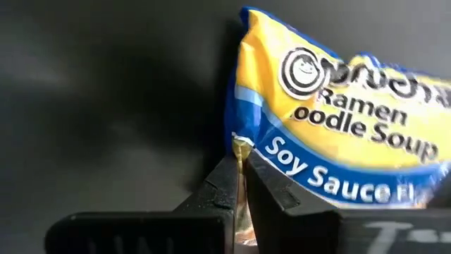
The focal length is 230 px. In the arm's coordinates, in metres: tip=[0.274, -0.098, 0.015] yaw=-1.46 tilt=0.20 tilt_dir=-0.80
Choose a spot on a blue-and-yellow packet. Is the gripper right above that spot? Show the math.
Blue-and-yellow packet: pixel (343, 122)
Where the gripper would land: (235, 149)
Gap right in the image ≈ 0.046 m
Gap up in the image ≈ 0.020 m
Image right, in the arm's axes = (cos(yaw), sin(yaw)) = (cos(-1.46), sin(-1.46)) = (0.111, -0.994)
Image up, in the arm's axes = (-sin(yaw), cos(yaw)) = (0.994, 0.111)
Move = gap right × image right + gap up × image up = 0.046 × (0.111, -0.994) + 0.020 × (0.994, 0.111) = (0.025, -0.044) m
Target = tip + move = (0.274, -0.098) + (0.025, -0.044) = (0.299, -0.142) m
Length of the move = √(0.025² + (-0.044)²) = 0.051 m
Lined up (within 0.02 m)? 0.051 ≥ 0.02, so no
